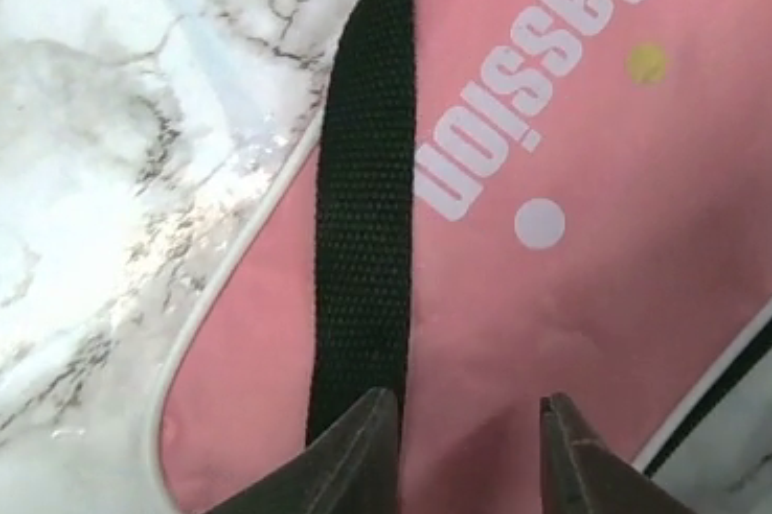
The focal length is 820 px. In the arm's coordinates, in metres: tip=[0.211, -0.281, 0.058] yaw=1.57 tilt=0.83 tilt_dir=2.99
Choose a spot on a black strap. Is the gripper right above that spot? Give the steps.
Black strap: pixel (365, 166)
Spot straight below the gripper: (457, 393)
Offset right in the image ≈ -0.018 m
Offset up in the image ≈ 0.046 m
Image right, in the arm's axes = (cos(yaw), sin(yaw)) = (cos(1.57), sin(1.57)) = (0.001, 1.000)
Image up, in the arm's axes = (-sin(yaw), cos(yaw)) = (-1.000, 0.001)
Move = offset right * image right + offset up * image up = -0.018 * (0.001, 1.000) + 0.046 * (-1.000, 0.001) = (-0.046, -0.018) m
Goal = tip + move = (0.211, -0.281) + (-0.046, -0.018) = (0.165, -0.299) m
Distance to move = sqrt((-0.046)^2 + (-0.018)^2) = 0.049 m
Lined up (within 0.02 m)? 0.049 >= 0.02, so no
